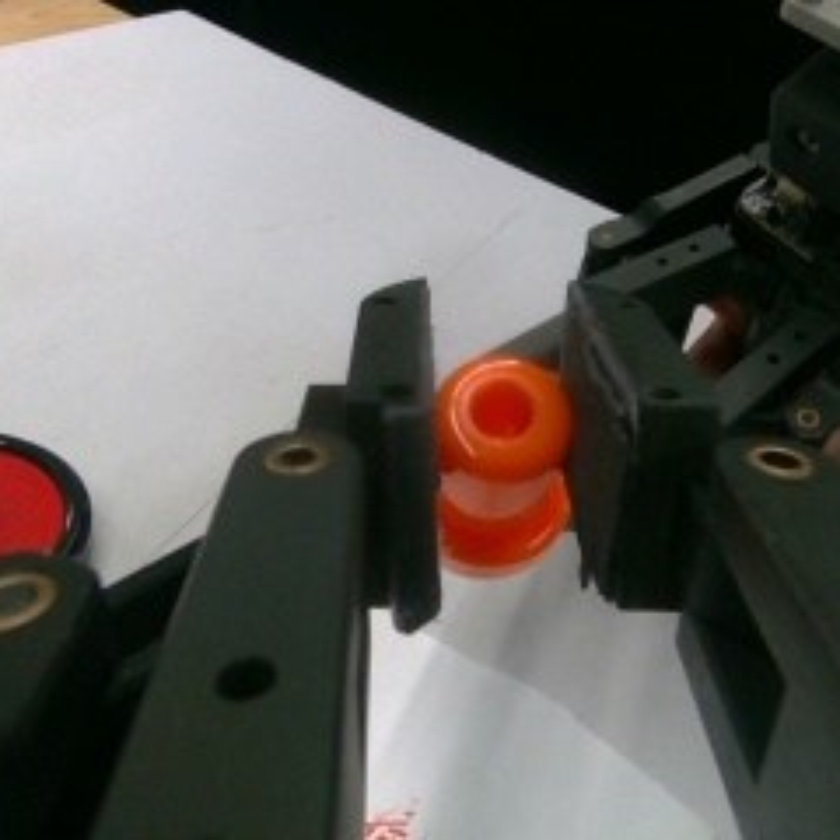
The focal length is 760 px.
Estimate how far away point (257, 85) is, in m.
0.49
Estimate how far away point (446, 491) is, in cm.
10.5
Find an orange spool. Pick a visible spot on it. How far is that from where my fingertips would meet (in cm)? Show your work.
Where the fingertips would meet: at (478, 387), depth ≈ 10.8 cm
Orange spool: at (502, 418), depth ≈ 10.3 cm
Forward = object depth - fingertip depth = 10.3 - 10.8 = -0.5 cm
Right of the fingertips ≈ 0.3 cm
Down from the fingertips ≈ 0.4 cm
Total distance = √(forward² + right² + down²) = √((-0.5)² + 0.3² + 0.4²) = 0.7 cm
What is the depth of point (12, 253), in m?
0.30
